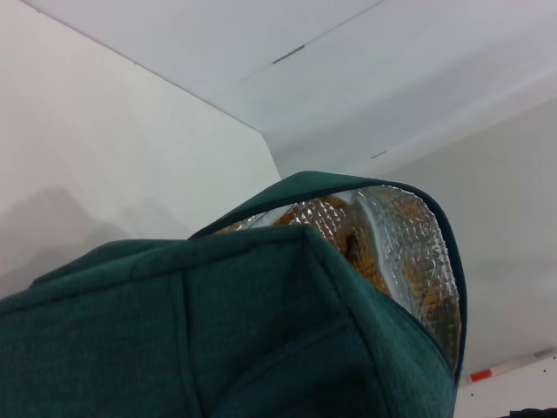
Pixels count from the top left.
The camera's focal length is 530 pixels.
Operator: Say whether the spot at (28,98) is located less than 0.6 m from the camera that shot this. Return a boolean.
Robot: True
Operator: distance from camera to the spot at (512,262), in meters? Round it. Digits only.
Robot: 1.34
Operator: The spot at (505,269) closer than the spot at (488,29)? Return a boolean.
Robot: False
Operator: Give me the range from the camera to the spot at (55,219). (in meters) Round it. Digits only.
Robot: 0.34
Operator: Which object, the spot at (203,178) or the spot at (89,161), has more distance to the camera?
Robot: spot at (203,178)
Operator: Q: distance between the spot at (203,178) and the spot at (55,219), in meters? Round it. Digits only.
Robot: 0.25
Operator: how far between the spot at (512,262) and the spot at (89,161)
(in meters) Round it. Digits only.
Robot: 1.20
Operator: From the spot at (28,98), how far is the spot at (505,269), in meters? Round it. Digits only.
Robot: 1.25
